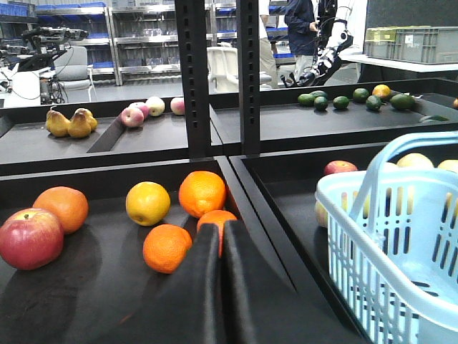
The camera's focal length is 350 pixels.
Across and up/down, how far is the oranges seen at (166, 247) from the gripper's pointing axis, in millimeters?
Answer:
It's 74 mm left and 245 mm down.
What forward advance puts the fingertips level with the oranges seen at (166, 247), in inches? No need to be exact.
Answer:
I'd say 13 in.
